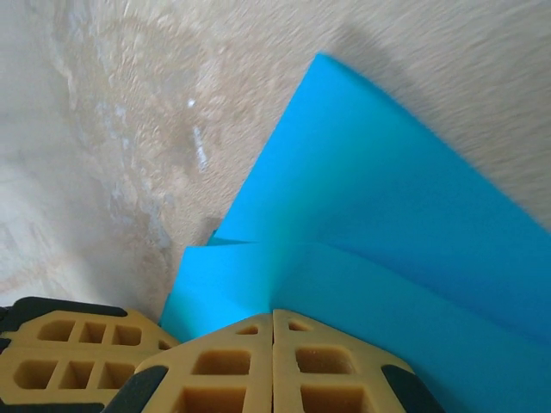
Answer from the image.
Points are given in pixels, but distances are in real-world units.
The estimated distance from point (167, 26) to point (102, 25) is 3 centimeters.
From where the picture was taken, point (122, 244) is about 14 centimeters away.
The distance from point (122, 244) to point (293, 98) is 11 centimeters.
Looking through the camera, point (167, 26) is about 8 centimeters away.
